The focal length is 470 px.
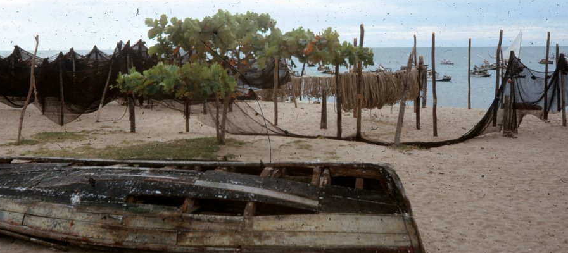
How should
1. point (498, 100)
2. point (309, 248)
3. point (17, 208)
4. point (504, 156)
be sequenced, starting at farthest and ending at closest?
1. point (498, 100)
2. point (504, 156)
3. point (17, 208)
4. point (309, 248)

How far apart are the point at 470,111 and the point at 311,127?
655 centimetres

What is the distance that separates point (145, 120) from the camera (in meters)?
13.5

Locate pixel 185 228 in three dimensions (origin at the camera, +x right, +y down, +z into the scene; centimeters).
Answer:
(-89, 91, 423)

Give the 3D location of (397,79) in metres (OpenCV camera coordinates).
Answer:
(3.07, -1.28, 12.79)

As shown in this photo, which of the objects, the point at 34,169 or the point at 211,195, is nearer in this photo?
the point at 211,195

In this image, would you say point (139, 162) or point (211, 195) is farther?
point (139, 162)

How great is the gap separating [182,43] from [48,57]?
5.96 m

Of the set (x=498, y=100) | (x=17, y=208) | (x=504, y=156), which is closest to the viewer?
(x=17, y=208)

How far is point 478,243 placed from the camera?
189 inches

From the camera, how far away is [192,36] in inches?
324

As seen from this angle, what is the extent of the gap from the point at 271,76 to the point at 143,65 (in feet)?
11.7

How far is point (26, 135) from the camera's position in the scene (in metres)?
11.1

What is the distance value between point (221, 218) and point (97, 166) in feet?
6.87

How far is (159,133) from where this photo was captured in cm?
1154

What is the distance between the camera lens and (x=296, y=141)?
10176mm

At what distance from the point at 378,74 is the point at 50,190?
9.39m

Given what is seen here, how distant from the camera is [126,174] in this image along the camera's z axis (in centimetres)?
483

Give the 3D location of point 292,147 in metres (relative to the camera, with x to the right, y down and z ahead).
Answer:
(0.18, 0.42, 9.61)

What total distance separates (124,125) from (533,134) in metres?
10.2

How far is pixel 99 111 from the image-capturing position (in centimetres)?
1256

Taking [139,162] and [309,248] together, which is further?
[139,162]

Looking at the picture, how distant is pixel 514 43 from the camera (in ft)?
93.4
